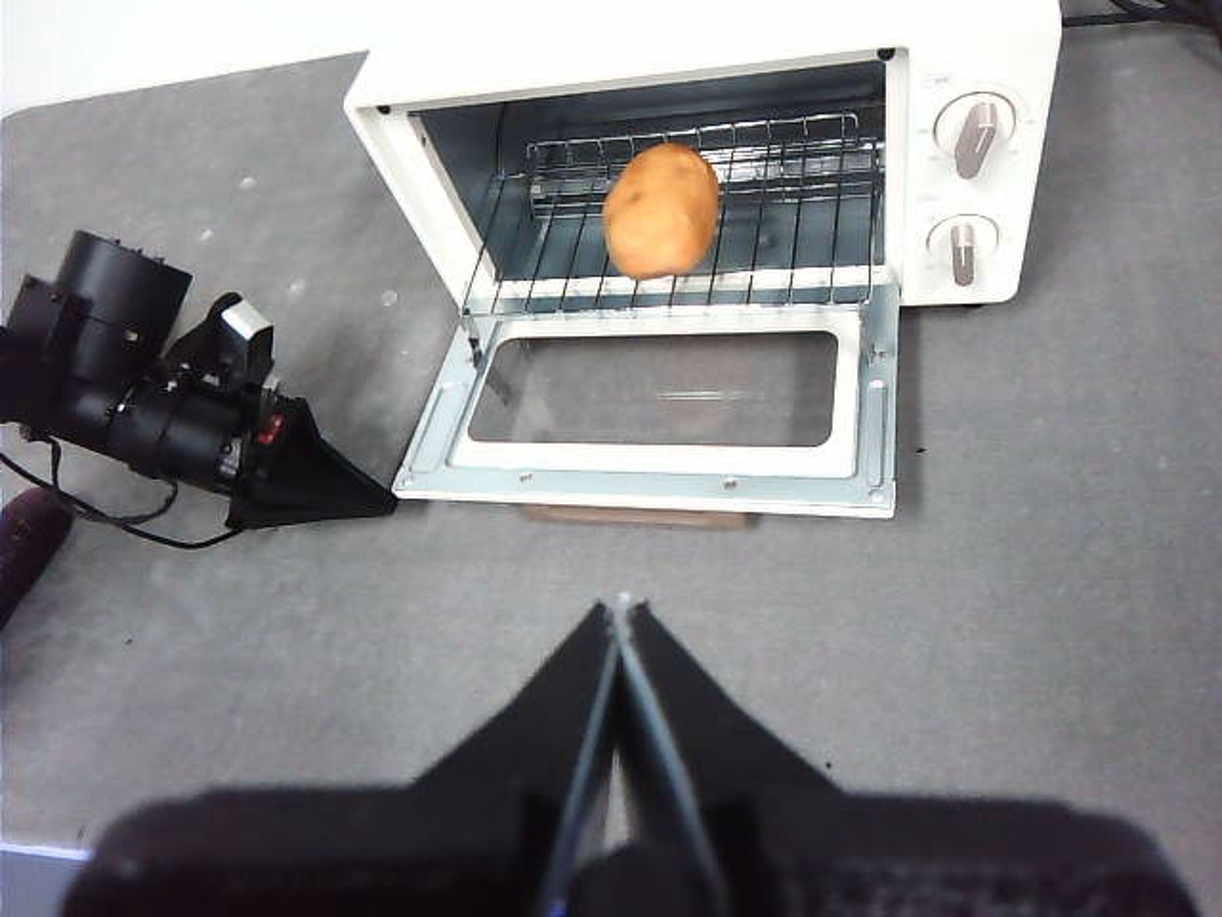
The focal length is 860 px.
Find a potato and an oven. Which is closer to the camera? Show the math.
Potato: at (659, 211), depth: about 48.0 cm
Oven: at (760, 400), depth: about 55.3 cm
Compare the depths: 48.0 < 55.3
Closer: potato
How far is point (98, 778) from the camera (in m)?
0.507
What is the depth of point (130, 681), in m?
0.540
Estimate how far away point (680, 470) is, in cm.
48.5
